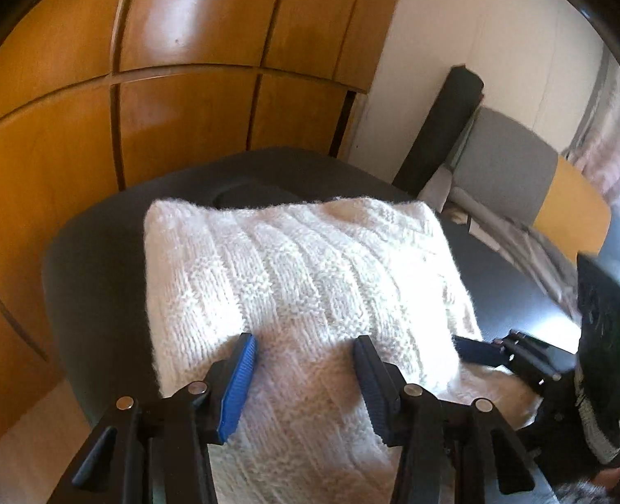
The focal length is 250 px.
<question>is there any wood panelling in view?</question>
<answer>yes, there is</answer>
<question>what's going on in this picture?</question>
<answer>black gripper fingers are at a white cable-knit item by a dark surface, with glossy wood panels behind it.</answer>
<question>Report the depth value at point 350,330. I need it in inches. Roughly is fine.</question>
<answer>Roughly 5 in.</answer>
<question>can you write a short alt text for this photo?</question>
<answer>a robot gripper's view of a chunky white knit in a wood-panelled room.</answer>
